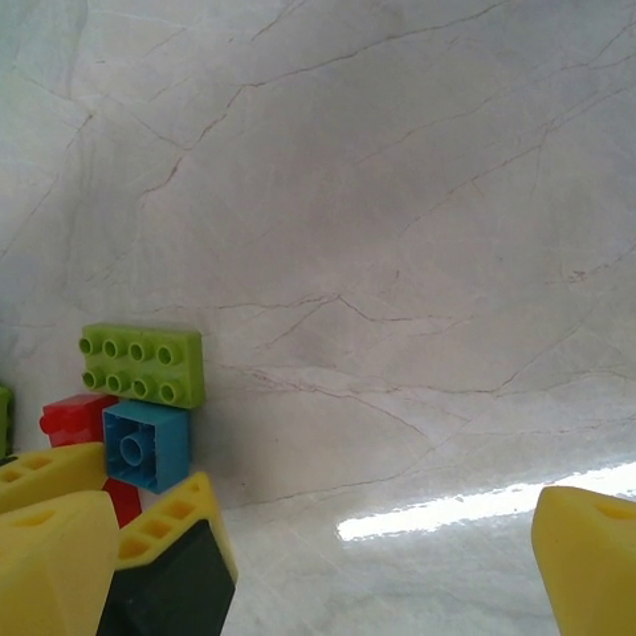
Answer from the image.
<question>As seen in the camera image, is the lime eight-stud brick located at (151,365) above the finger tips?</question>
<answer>Yes.</answer>
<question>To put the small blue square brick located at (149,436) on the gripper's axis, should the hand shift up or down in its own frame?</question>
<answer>Down.</answer>
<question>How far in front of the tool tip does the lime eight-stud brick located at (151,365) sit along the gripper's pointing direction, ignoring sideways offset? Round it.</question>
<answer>13 centimeters.</answer>
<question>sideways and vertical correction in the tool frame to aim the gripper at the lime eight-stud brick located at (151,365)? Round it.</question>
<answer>Left: 7 centimeters and down: 4 centimeters.</answer>
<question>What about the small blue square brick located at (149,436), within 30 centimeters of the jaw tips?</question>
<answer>Yes.</answer>
